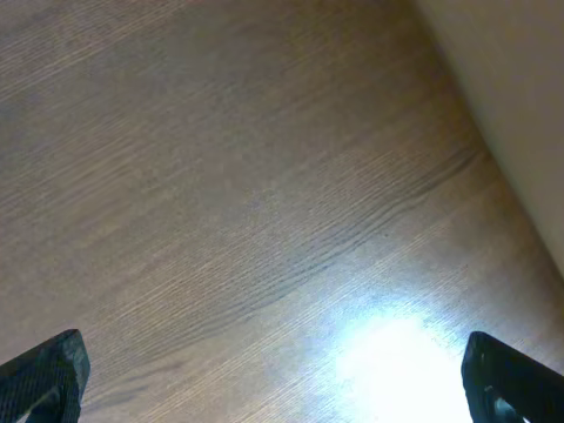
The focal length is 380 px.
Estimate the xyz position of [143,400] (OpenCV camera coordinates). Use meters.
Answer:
(-0.121, 0.166, 0.332)

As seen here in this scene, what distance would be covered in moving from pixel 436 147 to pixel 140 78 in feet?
0.959

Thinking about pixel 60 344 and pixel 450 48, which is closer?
pixel 60 344

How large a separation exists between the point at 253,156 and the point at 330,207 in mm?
88

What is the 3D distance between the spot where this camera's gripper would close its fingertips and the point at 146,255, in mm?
267

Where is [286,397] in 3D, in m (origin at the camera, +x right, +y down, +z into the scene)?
(0.004, 0.174, 0.355)

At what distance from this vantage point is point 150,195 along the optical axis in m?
0.337

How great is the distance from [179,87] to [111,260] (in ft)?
0.542

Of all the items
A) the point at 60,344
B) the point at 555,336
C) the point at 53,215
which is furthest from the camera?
the point at 555,336

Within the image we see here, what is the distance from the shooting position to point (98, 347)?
1.070ft

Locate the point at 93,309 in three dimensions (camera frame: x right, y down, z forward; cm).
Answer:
(-16.3, 8.5, 32.6)

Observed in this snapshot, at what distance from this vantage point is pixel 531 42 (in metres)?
0.296

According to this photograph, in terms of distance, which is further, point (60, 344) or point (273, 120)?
point (273, 120)

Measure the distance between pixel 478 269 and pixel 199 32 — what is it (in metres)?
0.361

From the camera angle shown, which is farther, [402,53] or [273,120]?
[402,53]

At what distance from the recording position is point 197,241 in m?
0.343

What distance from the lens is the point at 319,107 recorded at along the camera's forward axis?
0.366 meters

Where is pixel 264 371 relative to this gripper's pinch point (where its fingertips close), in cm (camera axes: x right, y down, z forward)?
(-1.4, 11.4, 25.7)

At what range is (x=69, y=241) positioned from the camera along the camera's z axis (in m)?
0.324

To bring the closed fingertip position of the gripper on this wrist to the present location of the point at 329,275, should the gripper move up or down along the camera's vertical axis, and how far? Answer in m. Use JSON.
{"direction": "down", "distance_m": 0.026}

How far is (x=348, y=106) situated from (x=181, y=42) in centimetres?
16.7

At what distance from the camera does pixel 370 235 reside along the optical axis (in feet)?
1.223

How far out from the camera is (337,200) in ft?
1.206

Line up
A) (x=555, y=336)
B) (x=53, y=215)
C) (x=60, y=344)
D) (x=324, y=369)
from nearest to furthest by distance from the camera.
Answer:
(x=60, y=344) → (x=53, y=215) → (x=324, y=369) → (x=555, y=336)

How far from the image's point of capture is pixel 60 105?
0.324m

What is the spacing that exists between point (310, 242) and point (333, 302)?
0.201 feet

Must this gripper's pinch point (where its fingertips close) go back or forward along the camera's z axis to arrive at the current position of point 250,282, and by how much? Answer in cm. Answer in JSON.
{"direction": "forward", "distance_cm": 25.6}
